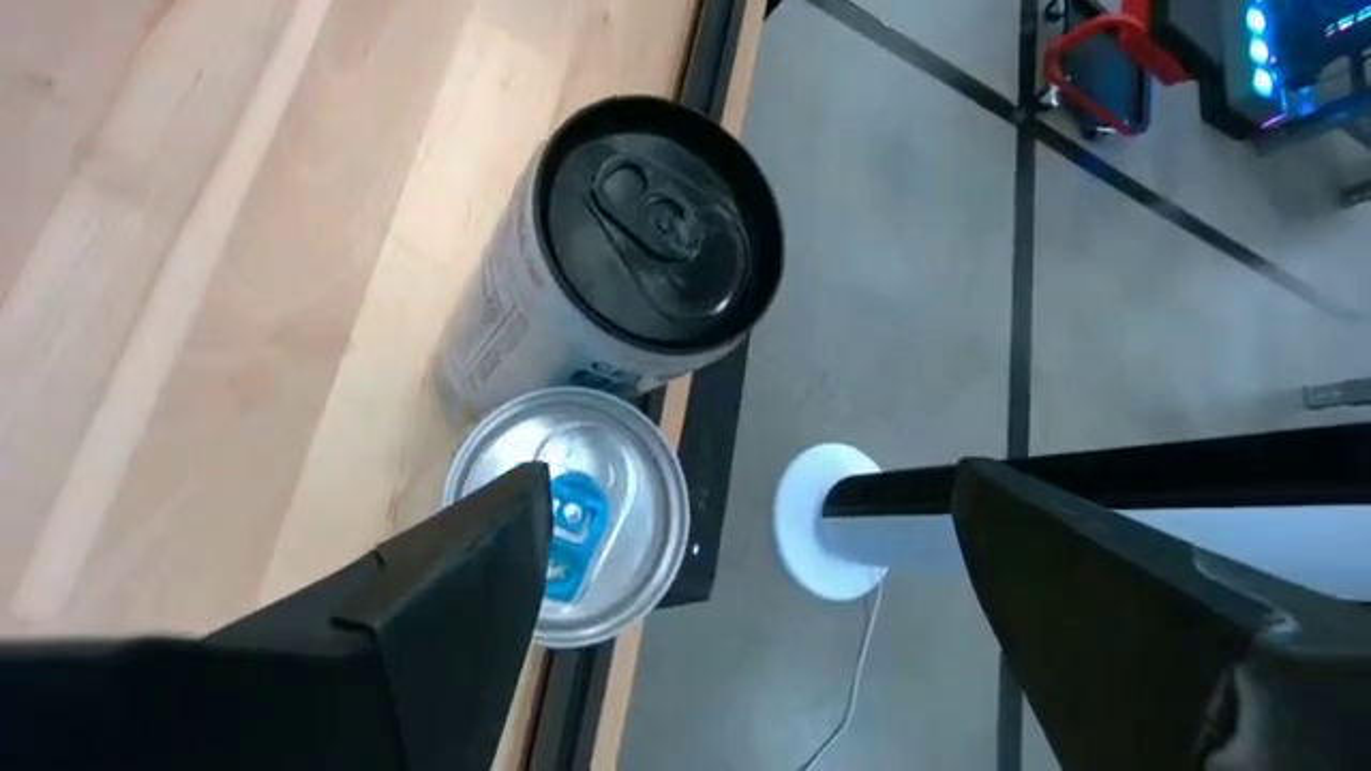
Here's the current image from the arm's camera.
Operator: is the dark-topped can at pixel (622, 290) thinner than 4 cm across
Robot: nope
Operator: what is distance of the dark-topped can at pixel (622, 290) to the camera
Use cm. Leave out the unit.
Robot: 13.2
